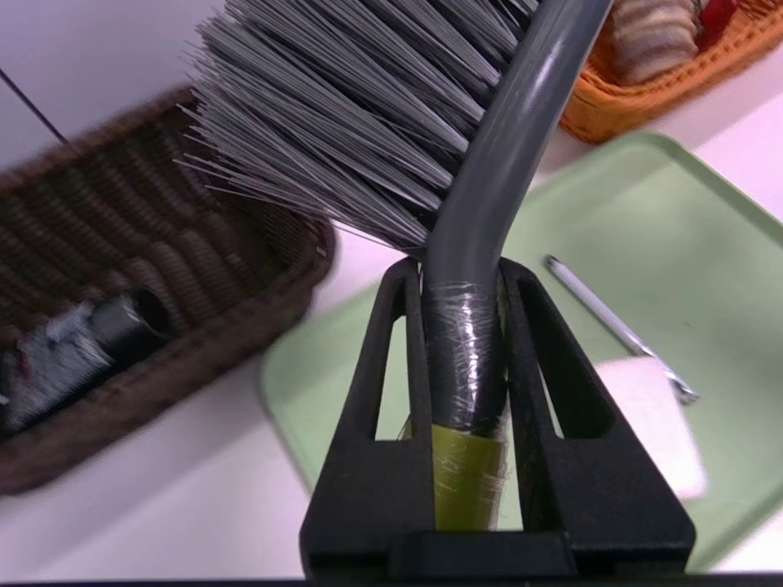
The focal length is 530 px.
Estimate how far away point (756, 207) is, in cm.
39.5
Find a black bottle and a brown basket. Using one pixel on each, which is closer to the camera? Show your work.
Black bottle: at (104, 335), depth ≈ 33.9 cm
Brown basket: at (97, 221), depth ≈ 39.4 cm
Comparison: 33.9 < 39.4
Closer to the camera: black bottle
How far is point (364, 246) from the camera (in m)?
0.421
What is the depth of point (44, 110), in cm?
33.4
